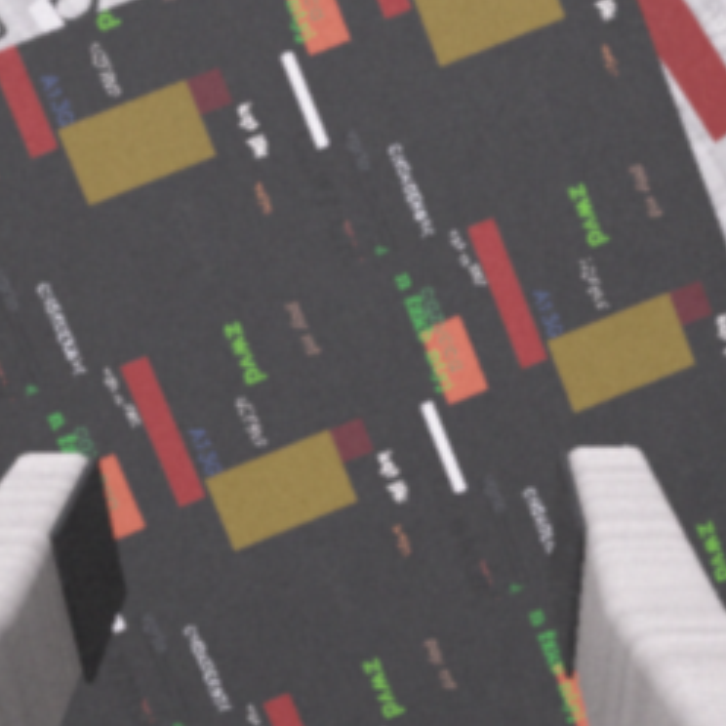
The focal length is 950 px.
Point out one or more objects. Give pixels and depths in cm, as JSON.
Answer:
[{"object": "box", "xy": [308, 393], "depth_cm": 20.4}]

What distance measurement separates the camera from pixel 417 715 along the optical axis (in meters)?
0.21

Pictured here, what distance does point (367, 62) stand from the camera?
0.20 meters

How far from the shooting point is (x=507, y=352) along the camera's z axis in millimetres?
204

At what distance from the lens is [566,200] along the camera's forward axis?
202 mm

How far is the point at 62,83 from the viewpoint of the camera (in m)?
0.20

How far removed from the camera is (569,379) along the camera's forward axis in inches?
8.04

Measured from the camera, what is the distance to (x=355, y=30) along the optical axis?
19.9 centimetres
